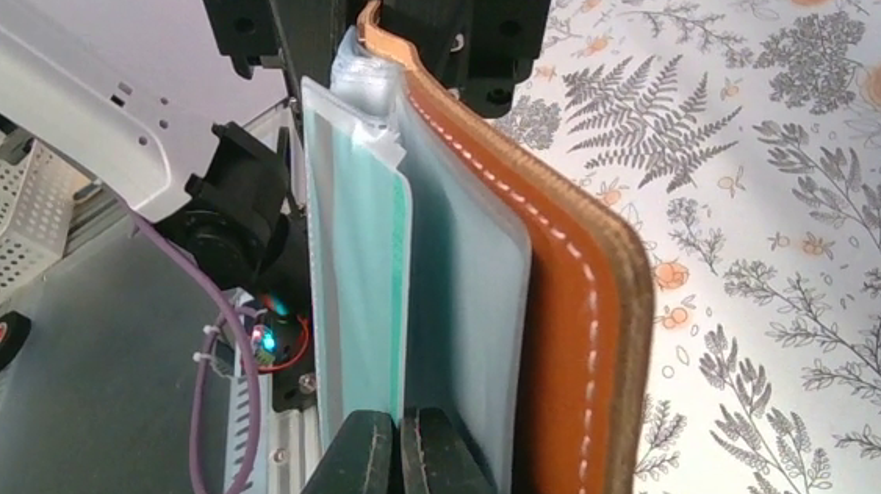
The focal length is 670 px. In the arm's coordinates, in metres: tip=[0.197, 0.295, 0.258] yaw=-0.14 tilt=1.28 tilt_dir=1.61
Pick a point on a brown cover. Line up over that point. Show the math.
Brown cover: at (590, 288)
Where the gripper would land: below the image
Error right in the image ~ 0.037 m
Error up in the image ~ -0.007 m, ignoring height (the point only appears above the landing spot because of the viewpoint)
Image right, in the arm's axes = (cos(yaw), sin(yaw)) = (cos(-0.14), sin(-0.14)) = (0.990, -0.140)
Image up, in the arm's axes = (-sin(yaw), cos(yaw)) = (0.140, 0.990)
Move = error right * image right + error up * image up = 0.037 * (0.990, -0.140) + (-0.007) * (0.140, 0.990) = (0.036, -0.012) m
New position = tip + move = (0.197, 0.295) + (0.036, -0.012) = (0.233, 0.283) m
Length of the move = sqrt(0.036**2 + (-0.012)**2) = 0.038 m
Lined up to begin with (within 0.02 m)? 0.038 >= 0.02, so no
